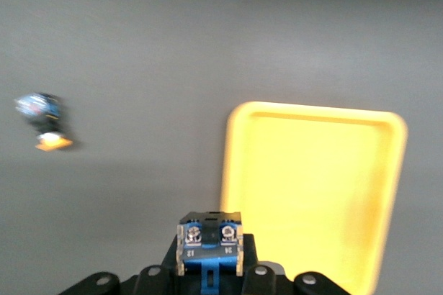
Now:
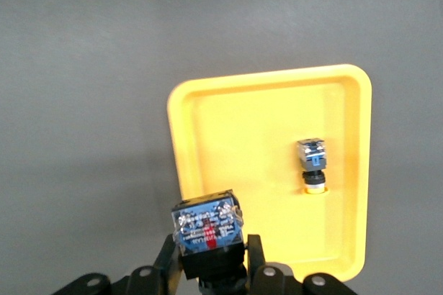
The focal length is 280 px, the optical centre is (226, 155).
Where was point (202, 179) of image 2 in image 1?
[240, 192]
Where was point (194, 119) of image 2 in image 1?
[246, 136]
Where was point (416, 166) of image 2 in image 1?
[427, 211]
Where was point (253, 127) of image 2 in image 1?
[296, 153]
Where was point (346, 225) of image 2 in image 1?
[359, 256]
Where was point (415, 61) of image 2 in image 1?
[439, 121]
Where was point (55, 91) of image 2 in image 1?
[122, 86]
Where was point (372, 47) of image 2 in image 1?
[407, 103]
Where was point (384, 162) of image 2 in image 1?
[401, 203]
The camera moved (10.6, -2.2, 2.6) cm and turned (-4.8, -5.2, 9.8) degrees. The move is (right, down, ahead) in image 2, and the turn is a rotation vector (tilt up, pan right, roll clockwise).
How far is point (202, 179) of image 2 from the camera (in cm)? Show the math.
Same point in image 1: (240, 192)
Lens distortion: small
With the camera's turn undone = (240, 192) rotated by (4.8, 5.2, -9.8) degrees = (269, 164)
Parallax in x = 269 - 202 = 67 px
Pixels from centre = 269 - 226 = 43 px
Depth = (focal length * move right - pixels from centre * move ahead) / parallax = (280 * 10.6 - 43 * 2.6) / 67 = (2968 - 111.8) / 67 = 2856.2 / 67 = 42.6 cm
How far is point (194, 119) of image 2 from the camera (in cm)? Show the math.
Same point in image 1: (246, 136)
Lens distortion: small
With the camera's turn undone = (246, 136) rotated by (4.8, 5.2, -9.8) degrees = (266, 107)
Parallax in x = 266 - 194 = 72 px
Pixels from centre = 266 - 226 = 40 px
Depth = (focal length * move right - pixels from centre * move ahead) / parallax = (280 * 10.6 - 40 * 2.6) / 72 = (2968 - 104) / 72 = 2864 / 72 = 39.8 cm
